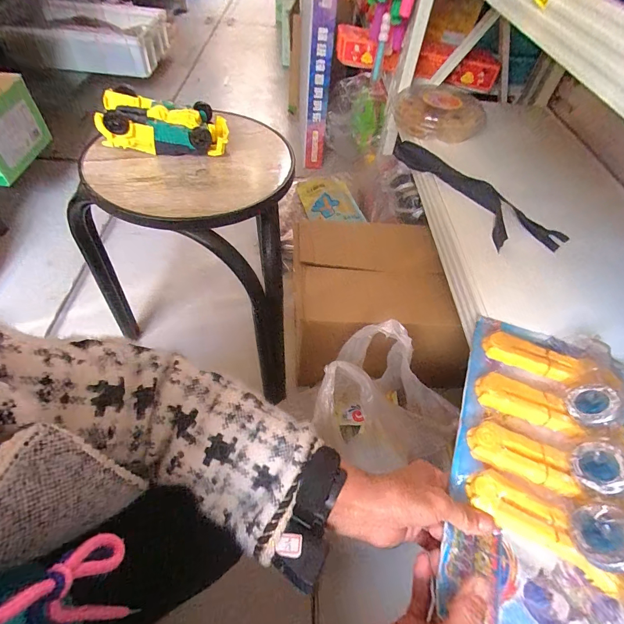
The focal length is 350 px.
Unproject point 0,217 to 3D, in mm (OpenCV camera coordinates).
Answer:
(-831, -252, 928)

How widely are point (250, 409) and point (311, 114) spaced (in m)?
1.078

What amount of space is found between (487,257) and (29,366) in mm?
601

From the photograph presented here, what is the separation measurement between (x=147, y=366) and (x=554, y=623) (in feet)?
1.266

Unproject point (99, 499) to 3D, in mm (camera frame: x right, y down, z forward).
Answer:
(-145, 128, 238)

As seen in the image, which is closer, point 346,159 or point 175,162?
point 175,162

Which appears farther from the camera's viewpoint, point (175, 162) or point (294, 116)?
point (294, 116)

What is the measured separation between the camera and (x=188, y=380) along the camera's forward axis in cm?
30.2

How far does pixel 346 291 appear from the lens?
630mm

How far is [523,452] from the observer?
34.0 cm

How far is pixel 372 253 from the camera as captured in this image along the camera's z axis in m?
0.674

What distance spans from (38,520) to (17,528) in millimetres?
11

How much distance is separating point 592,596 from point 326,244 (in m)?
0.583

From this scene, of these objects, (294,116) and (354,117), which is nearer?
(354,117)

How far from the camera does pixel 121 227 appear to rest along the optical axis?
3.114 feet

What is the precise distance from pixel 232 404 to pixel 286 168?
1.089ft

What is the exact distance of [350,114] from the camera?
1.099 meters

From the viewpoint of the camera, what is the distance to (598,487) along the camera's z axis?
0.304 meters

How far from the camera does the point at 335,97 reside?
3.748 feet

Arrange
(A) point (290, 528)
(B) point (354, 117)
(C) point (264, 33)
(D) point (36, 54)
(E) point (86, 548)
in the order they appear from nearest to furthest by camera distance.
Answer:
(E) point (86, 548) → (A) point (290, 528) → (B) point (354, 117) → (D) point (36, 54) → (C) point (264, 33)

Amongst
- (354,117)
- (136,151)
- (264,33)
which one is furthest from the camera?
(264,33)

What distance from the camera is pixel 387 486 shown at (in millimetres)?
289

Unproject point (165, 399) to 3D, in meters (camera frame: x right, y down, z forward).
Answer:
(-0.121, 0.073, 0.288)
